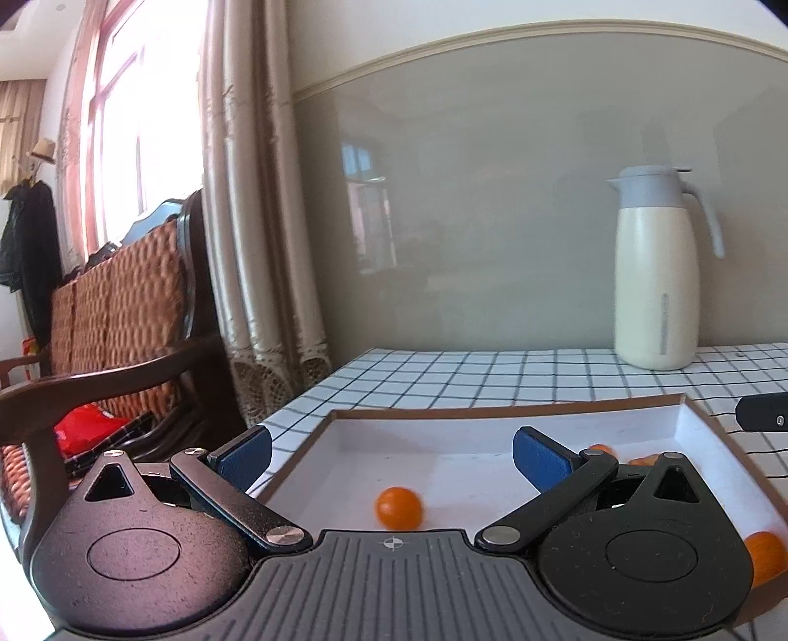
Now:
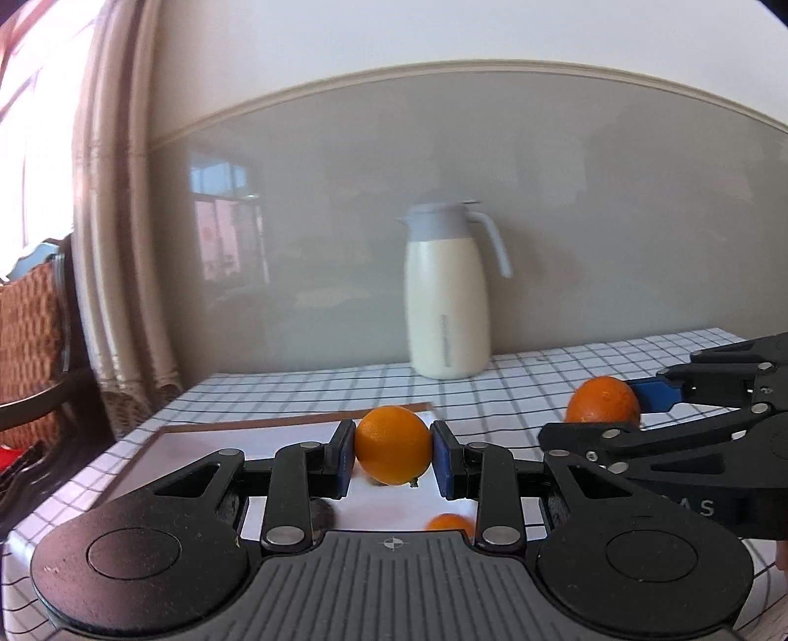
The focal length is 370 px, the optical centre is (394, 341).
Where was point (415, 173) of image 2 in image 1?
[613, 135]
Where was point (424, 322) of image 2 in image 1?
[642, 301]
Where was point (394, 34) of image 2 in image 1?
out of view
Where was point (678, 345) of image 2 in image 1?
out of view
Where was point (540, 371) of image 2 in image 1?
[745, 368]
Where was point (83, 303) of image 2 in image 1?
[214, 262]
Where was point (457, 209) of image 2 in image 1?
[673, 175]
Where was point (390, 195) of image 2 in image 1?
[588, 157]
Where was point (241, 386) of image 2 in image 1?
[412, 364]
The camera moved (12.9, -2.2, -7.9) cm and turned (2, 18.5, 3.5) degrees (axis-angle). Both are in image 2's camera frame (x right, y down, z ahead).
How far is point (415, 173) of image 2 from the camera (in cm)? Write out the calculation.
Same point in image 1: (613, 135)
Lens distortion: too large to triangulate
Depth ≈ 61.5 cm
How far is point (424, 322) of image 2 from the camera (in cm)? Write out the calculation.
Same point in image 1: (642, 301)
Lens distortion: too large to triangulate
Depth ≈ 56.1 cm
